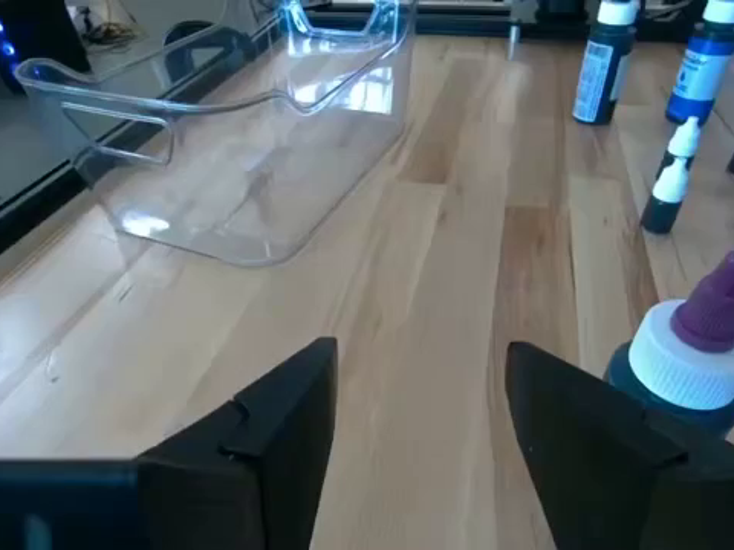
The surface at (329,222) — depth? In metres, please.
About 0.344 m from the camera.
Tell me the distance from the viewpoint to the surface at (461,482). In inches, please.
That's 7.7 in.
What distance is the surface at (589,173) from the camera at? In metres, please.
That's 0.371 m.
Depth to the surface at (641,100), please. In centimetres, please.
Roughly 46.8 cm from the viewpoint.
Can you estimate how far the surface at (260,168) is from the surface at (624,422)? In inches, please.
Straight line: 9.5 in.
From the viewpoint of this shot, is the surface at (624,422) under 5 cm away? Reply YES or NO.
NO.
